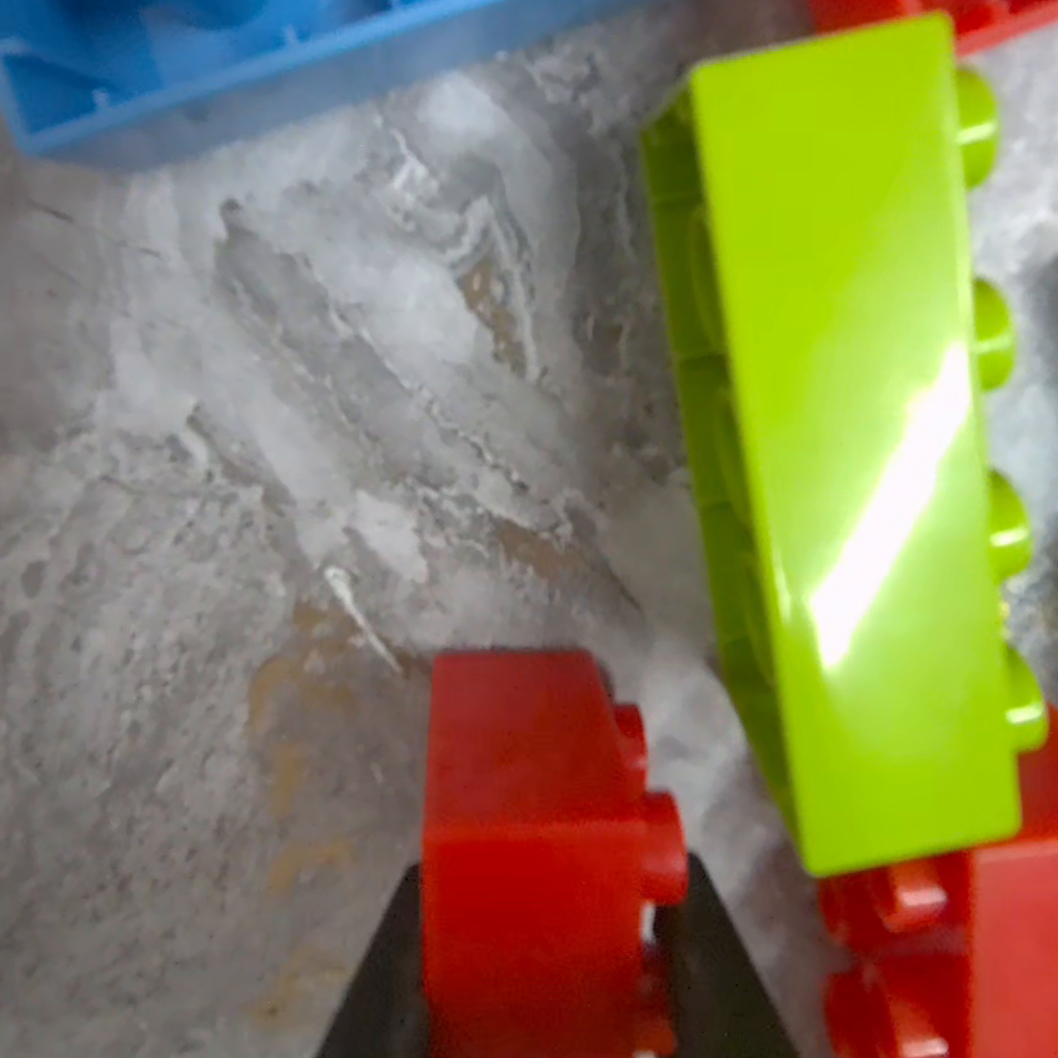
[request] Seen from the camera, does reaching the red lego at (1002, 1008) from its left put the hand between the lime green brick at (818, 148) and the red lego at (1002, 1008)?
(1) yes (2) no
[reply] 1
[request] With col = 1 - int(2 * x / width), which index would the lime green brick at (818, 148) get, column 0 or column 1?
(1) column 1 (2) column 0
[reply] 2
